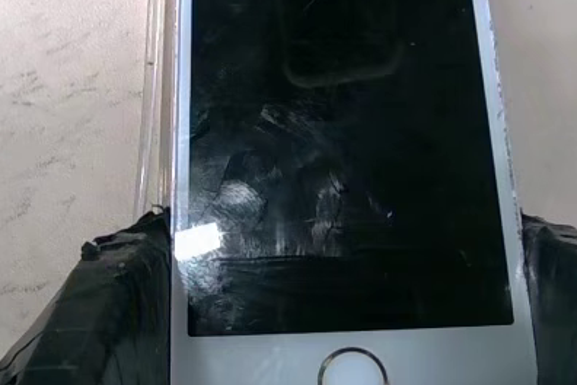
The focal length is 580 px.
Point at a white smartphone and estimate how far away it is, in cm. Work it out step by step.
Location: (351, 296)
Endpoints: (174, 146), (506, 137)
Size in the image = √((506 − 174)² + (146 − 137)²) = 332 px
Physical size ≈ 5.5 cm
Depth = focal length × physical size ÷ size in the image = 580 × 5.5 ÷ 332 = 9.6 cm
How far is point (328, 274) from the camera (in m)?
0.089
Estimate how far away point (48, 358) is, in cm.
6.2
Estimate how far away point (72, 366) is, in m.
0.061
